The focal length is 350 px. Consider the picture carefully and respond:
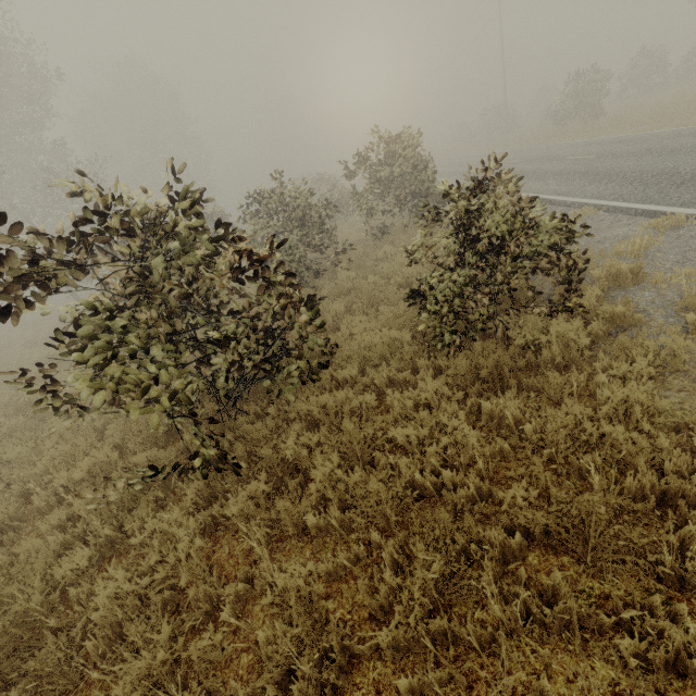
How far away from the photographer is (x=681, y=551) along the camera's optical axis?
248 cm

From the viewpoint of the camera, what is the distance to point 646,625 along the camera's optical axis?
2.17 m

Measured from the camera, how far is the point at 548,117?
30188 mm

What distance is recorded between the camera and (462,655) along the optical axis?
2490 mm

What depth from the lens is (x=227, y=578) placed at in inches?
141

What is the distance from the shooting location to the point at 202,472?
425 centimetres

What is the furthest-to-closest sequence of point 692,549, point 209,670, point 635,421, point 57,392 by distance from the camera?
1. point 57,392
2. point 635,421
3. point 209,670
4. point 692,549

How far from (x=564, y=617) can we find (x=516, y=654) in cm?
40

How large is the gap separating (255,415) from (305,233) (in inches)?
270

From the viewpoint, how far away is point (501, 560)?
2801 mm

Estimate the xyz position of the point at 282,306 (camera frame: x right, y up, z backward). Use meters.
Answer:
(-0.85, 0.54, -4.50)

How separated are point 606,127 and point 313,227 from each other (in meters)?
20.9

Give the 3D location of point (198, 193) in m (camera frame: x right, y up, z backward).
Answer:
(-1.95, 2.02, -4.53)

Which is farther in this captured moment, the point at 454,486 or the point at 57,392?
the point at 57,392

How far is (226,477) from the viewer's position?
4273 millimetres

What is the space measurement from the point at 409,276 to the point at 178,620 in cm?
732

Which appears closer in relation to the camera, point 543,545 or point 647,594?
point 647,594

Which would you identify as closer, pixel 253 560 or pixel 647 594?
pixel 647 594

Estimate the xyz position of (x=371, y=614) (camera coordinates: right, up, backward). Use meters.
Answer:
(0.19, -2.22, -2.89)

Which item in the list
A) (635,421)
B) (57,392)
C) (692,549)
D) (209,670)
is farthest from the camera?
(57,392)

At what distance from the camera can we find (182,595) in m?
3.58

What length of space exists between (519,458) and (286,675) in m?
2.85
